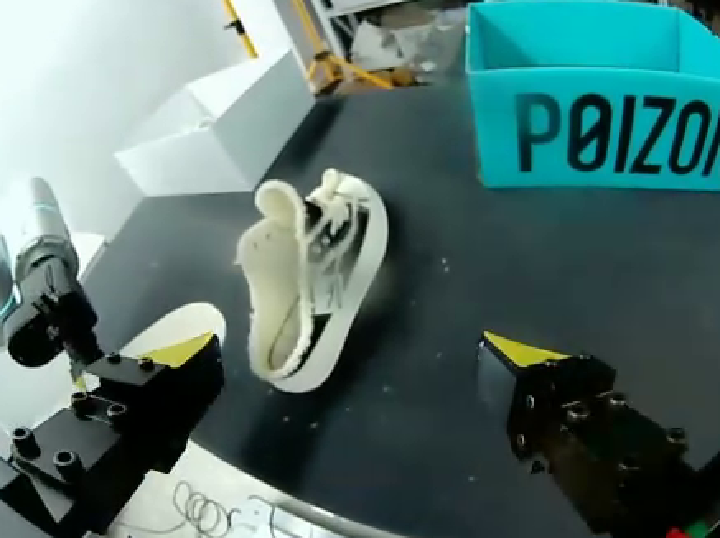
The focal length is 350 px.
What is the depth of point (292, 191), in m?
0.306
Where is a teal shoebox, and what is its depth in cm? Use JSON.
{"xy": [592, 92], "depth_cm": 26.3}
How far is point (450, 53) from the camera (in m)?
1.665
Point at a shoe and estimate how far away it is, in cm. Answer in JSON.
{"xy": [310, 257], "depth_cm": 29.7}
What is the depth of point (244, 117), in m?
0.553
